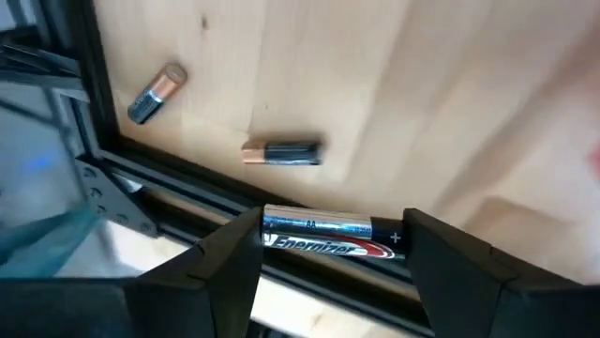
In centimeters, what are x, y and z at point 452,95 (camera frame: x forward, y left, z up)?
(14.2, -7.0, 3.6)

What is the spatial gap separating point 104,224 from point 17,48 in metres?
0.186

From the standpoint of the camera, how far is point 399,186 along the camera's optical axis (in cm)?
17.9

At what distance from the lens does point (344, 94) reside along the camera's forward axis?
0.514ft

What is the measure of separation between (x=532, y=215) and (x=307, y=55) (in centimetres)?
14.9

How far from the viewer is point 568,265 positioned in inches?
6.98

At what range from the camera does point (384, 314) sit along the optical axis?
8.78 inches

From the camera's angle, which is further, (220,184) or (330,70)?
(220,184)

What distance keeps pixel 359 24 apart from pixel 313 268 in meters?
0.170

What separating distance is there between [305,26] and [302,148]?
0.208 feet

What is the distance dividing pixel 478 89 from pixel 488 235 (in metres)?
0.093

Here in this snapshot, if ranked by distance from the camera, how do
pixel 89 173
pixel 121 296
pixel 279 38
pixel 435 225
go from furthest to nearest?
pixel 89 173, pixel 279 38, pixel 435 225, pixel 121 296

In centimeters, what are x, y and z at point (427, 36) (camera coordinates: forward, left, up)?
(13.1, -5.4, 5.9)

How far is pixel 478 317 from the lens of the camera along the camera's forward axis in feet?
0.227

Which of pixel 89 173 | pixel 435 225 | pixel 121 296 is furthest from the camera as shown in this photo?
pixel 89 173

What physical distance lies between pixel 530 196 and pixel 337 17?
135mm

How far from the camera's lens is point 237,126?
7.40 inches

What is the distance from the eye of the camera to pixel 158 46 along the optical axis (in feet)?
0.561

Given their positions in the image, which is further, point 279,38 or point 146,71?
point 146,71

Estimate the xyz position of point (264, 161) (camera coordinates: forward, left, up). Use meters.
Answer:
(0.185, 0.023, 0.007)

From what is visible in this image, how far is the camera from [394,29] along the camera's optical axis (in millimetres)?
133

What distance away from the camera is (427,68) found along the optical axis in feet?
0.453

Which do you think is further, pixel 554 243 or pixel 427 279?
pixel 554 243
